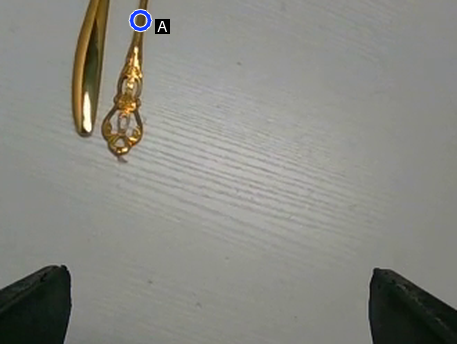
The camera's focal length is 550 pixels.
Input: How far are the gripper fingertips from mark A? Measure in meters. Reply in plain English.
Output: The gap is 0.258 m.
